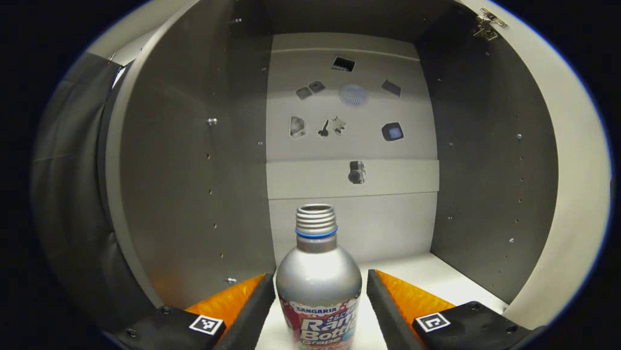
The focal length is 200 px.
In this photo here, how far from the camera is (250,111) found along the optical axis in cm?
27.7

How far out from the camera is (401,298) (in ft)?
0.292

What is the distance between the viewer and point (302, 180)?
36.0cm

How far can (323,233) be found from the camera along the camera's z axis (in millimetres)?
112

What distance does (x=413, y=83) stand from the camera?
1.204 ft

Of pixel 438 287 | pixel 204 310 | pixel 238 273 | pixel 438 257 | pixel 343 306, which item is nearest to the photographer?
pixel 204 310

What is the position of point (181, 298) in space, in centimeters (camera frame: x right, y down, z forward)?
(-8.9, 9.2, 8.3)

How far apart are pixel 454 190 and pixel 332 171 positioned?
24.7 centimetres

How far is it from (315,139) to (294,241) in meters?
0.232

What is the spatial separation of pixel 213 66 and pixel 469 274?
0.502 m

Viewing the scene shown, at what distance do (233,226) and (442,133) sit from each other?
42.3cm

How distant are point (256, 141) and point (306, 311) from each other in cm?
27.9

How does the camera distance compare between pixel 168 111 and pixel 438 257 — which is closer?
pixel 168 111

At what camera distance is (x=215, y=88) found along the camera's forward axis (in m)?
0.160

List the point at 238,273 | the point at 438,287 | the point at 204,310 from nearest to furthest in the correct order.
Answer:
the point at 204,310
the point at 238,273
the point at 438,287

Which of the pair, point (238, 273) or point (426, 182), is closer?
point (238, 273)

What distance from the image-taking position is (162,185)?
9.7cm

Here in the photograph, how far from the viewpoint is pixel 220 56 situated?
155 millimetres

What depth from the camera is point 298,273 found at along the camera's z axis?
0.346 ft

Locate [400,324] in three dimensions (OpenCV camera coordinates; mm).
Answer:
(46, 86, 63)

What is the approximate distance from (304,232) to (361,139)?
11.79 inches

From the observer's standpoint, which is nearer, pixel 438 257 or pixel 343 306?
pixel 343 306

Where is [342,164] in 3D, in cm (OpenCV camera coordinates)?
(5.9, -2.2, 36.0)
